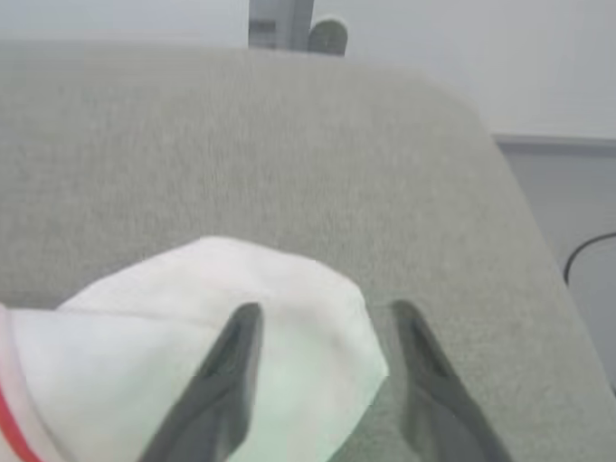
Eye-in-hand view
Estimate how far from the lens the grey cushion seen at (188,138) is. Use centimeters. It's roughly 26.1 centimeters from the lens.
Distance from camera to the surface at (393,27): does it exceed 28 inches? no
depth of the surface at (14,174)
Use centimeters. Somewhere near 22.3 centimeters.
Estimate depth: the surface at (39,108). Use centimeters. 25.3 centimeters.
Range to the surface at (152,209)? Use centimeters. Somewhere near 22.7 centimeters.
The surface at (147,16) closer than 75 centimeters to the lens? yes
